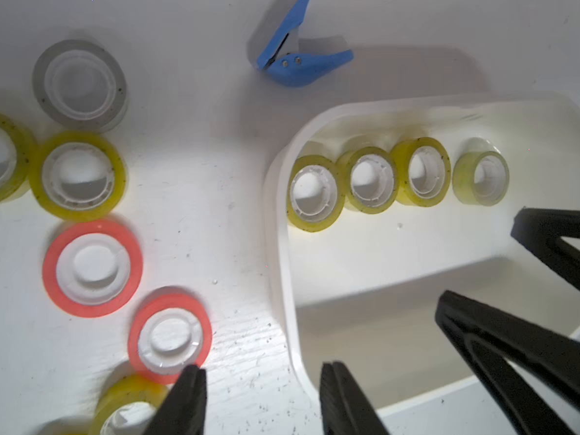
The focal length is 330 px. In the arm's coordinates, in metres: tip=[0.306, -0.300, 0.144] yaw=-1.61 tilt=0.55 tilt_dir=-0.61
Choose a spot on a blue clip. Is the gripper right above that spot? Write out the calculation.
Blue clip: at (301, 65)
Where the gripper would land: (206, 268)
Gap right in the image ≈ 0.058 m
Gap up in the image ≈ 0.124 m
Image right, in the arm's axes = (cos(yaw), sin(yaw)) = (cos(-1.61), sin(-1.61)) = (-0.039, -0.999)
Image up, in the arm's axes = (-sin(yaw), cos(yaw)) = (0.999, -0.039)
Move = gap right × image right + gap up × image up = 0.058 × (-0.039, -0.999) + 0.124 × (0.999, -0.039) = (0.122, -0.063) m
Goal = tip + move = (0.306, -0.300) + (0.122, -0.063) = (0.428, -0.363) m
Distance to move = √(0.122² + (-0.063)²) = 0.137 m
Lined up (within 0.02 m)? 0.137 ≥ 0.02, so no
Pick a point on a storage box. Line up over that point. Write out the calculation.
Storage box: at (280, 257)
Where the gripper would land: (206, 268)
Gap right in the image ≈ 0.028 m
Gap up in the image ≈ 0.017 m
Image right, in the arm's axes = (cos(yaw), sin(yaw)) = (cos(-1.61), sin(-1.61)) = (-0.039, -0.999)
Image up, in the arm's axes = (-sin(yaw), cos(yaw)) = (0.999, -0.039)
Move = gap right × image right + gap up × image up = 0.028 × (-0.039, -0.999) + 0.017 × (0.999, -0.039) = (0.016, -0.029) m
Goal = tip + move = (0.306, -0.300) + (0.016, -0.029) = (0.322, -0.329) m
Distance to move = √(0.016² + (-0.029)²) = 0.033 m
Already lined up (within 0.02 m)? 0.033 ≥ 0.02, so no
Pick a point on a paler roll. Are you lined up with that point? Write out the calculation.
Paler roll: at (463, 179)
Where the gripper would land: (206, 268)
Gap right in the image ≈ 0.203 m
Gap up in the image ≈ 0.055 m
Image right, in the arm's axes = (cos(yaw), sin(yaw)) = (cos(-1.61), sin(-1.61)) = (-0.039, -0.999)
Image up, in the arm's axes = (-sin(yaw), cos(yaw)) = (0.999, -0.039)
Move = gap right × image right + gap up × image up = 0.203 × (-0.039, -0.999) + 0.055 × (0.999, -0.039) = (0.047, -0.205) m
Goal = tip + move = (0.306, -0.300) + (0.047, -0.205) = (0.353, -0.505) m
Distance to move = √(0.047² + (-0.205)²) = 0.210 m
Lined up (within 0.02 m)? 0.210 ≥ 0.02, so no
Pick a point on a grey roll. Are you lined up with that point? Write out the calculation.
Grey roll: at (44, 80)
Where the gripper would land: (206, 268)
Gap right in the image ≈ -0.088 m
Gap up in the image ≈ 0.106 m
Image right, in the arm's axes = (cos(yaw), sin(yaw)) = (cos(-1.61), sin(-1.61)) = (-0.039, -0.999)
Image up, in the arm's axes = (-sin(yaw), cos(yaw)) = (0.999, -0.039)
Move = gap right × image right + gap up × image up = -0.088 × (-0.039, -0.999) + 0.106 × (0.999, -0.039) = (0.109, 0.084) m
Goal = tip + move = (0.306, -0.300) + (0.109, 0.084) = (0.415, -0.216) m
Distance to move = √(0.109² + 0.084²) = 0.138 m
Lined up (within 0.02 m)? 0.138 ≥ 0.02, so no
